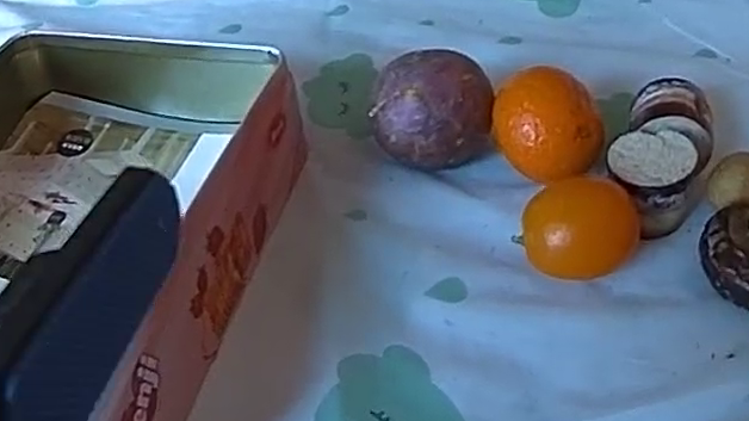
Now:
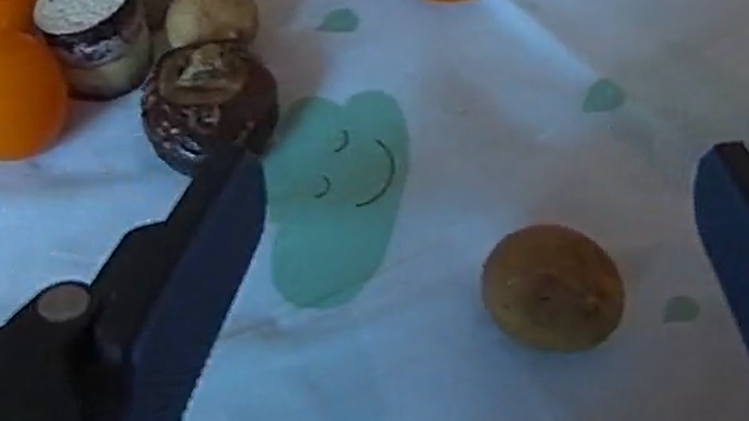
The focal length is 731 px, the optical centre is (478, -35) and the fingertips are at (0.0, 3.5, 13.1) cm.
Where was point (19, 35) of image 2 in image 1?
[594, 180]
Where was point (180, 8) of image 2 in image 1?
[727, 175]
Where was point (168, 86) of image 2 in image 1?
[740, 236]
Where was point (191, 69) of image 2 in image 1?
out of view
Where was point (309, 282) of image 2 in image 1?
out of view
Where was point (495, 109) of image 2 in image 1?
out of view
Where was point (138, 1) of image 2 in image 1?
[698, 167]
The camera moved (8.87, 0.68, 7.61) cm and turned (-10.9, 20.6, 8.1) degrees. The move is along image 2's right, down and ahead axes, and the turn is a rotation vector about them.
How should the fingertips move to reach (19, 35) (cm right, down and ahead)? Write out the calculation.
Same point in image 1: (594, 180)
Lens distortion: too large to triangulate
Depth by eye ≈ 17.1 cm
Right of the camera ≈ -12.6 cm
Down from the camera ≈ 1.9 cm
From the fingertips = (right, down, depth) - fingertips = (-12.6, 1.9, 17.1) - (0.0, 3.5, 13.1) = (-12.6, -1.6, 4.0) cm
Is that point where the fingertips would close? no
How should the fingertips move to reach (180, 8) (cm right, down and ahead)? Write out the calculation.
Same point in image 1: (727, 175)
Lens distortion: too large to triangulate
Depth by eye ≈ 19.8 cm
Right of the camera ≈ -8.6 cm
Down from the camera ≈ 1.2 cm
From the fingertips = (right, down, depth) - fingertips = (-8.6, 1.2, 19.8) - (0.0, 3.5, 13.1) = (-8.6, -2.3, 6.7) cm
Is that point where the fingertips would close? no
